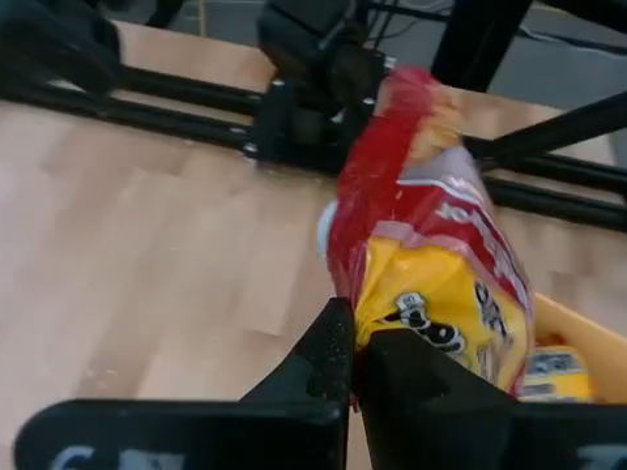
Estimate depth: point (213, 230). 400 mm
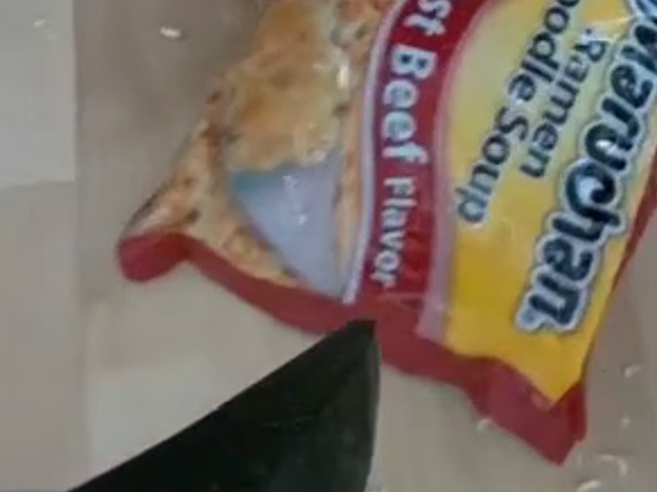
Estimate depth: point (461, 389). 184 mm
